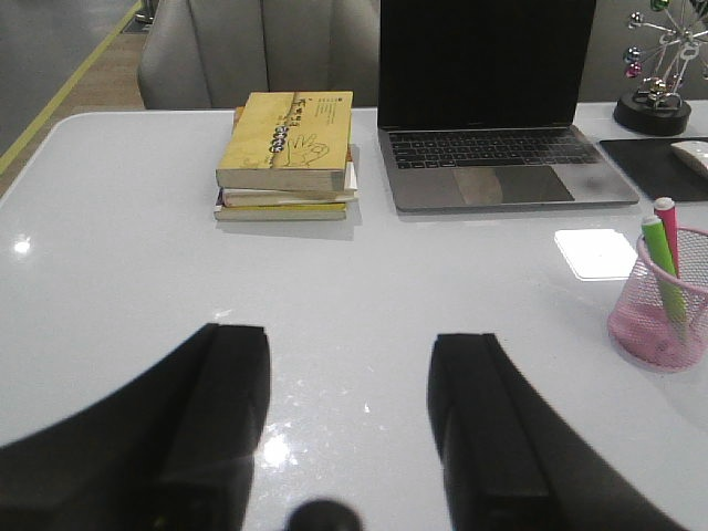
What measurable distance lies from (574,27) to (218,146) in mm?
527

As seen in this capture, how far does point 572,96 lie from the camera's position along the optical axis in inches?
31.91

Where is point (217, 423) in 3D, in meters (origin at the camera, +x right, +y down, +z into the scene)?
(-0.021, 0.028, 0.084)

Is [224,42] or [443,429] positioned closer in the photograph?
[443,429]

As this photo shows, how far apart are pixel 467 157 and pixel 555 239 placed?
18.3 centimetres

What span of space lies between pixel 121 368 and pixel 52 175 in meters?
0.360

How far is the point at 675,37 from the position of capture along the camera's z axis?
2.620 feet

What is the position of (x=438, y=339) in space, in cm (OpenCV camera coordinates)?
(1.7, 2.0, 11.0)

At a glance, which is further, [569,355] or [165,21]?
[165,21]

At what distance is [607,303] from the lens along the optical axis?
54.2 cm

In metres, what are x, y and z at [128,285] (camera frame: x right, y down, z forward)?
(-0.227, 0.045, 0.548)

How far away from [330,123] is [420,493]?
0.452 metres

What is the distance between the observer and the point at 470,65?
77.5cm

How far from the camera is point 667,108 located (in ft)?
2.700

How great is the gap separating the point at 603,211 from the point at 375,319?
1.110ft

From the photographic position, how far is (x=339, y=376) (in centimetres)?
46.5

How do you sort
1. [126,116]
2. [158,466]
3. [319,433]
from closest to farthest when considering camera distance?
[158,466] < [319,433] < [126,116]

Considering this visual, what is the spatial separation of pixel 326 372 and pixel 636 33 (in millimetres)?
930

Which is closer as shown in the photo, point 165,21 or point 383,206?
point 383,206

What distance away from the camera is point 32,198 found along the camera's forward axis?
664 mm

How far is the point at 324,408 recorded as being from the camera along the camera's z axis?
0.441 m

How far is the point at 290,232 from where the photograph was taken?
622mm

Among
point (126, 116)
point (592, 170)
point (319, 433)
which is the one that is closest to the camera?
point (319, 433)
